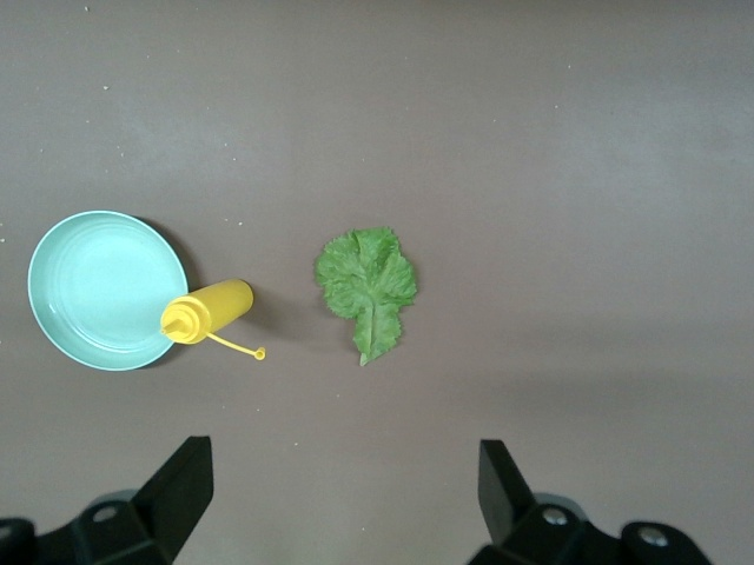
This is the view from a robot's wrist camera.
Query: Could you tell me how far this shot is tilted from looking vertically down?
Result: Approx. 9 degrees
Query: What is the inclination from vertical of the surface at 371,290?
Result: Approx. 84 degrees
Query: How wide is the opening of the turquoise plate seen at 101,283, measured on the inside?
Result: Approx. 0.183 m
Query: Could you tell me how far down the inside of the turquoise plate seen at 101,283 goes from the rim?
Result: Approx. 0.017 m
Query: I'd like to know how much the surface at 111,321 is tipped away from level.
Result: Approx. 1 degree
